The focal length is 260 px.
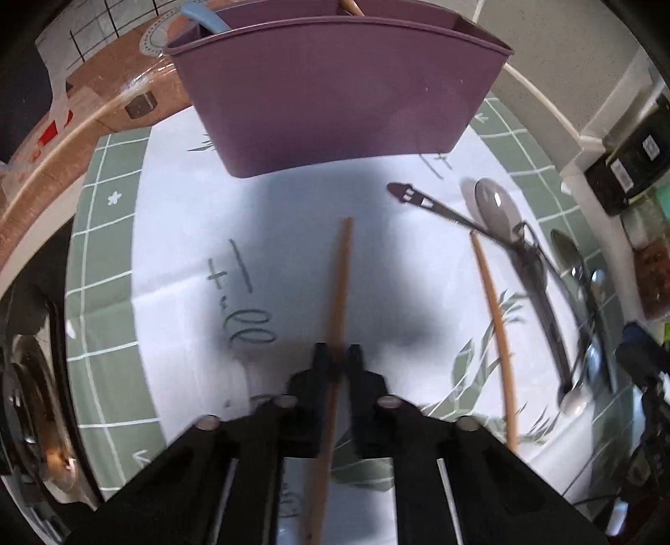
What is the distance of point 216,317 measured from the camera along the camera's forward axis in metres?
0.130

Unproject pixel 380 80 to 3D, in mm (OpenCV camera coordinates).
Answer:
(23, -105, 101)

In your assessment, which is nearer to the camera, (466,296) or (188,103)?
(466,296)

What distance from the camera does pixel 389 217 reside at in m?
0.152

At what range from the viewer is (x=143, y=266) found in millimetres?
133

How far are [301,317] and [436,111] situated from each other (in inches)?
5.93

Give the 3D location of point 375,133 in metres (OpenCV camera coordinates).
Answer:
(0.025, -0.095, 0.143)

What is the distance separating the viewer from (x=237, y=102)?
0.097m

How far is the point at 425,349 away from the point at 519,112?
283 mm

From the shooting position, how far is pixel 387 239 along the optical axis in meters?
0.147

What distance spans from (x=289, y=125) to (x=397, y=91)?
63 millimetres

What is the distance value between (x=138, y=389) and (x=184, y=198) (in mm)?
130

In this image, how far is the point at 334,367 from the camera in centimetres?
12.6

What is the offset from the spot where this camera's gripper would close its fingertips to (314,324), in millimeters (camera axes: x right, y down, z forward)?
(-11, -13, 2)

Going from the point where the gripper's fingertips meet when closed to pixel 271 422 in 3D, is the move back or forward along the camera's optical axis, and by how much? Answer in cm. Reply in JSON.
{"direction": "back", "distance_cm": 6.2}

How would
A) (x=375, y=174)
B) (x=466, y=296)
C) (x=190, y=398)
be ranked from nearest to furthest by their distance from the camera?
1. (x=190, y=398)
2. (x=466, y=296)
3. (x=375, y=174)

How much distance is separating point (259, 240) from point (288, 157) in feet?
0.189

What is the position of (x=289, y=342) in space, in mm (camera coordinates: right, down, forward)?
(-24, 30, 129)

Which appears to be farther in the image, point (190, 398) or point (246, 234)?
point (246, 234)

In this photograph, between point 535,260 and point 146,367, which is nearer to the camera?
point 146,367

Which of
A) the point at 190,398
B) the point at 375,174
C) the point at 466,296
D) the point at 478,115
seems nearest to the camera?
the point at 190,398

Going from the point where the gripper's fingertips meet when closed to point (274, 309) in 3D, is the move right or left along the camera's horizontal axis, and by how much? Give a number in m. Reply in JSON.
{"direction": "left", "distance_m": 0.032}

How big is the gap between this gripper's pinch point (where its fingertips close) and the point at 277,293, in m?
0.043

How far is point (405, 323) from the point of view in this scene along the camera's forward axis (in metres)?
0.134

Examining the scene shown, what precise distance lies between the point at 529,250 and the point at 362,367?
0.152 metres

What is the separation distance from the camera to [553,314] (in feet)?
0.449

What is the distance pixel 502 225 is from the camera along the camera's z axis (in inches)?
6.05
